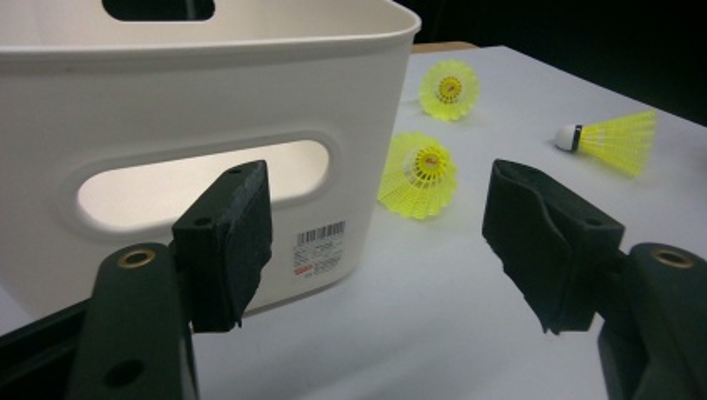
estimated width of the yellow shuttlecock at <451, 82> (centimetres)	6
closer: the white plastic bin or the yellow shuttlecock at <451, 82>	white plastic bin
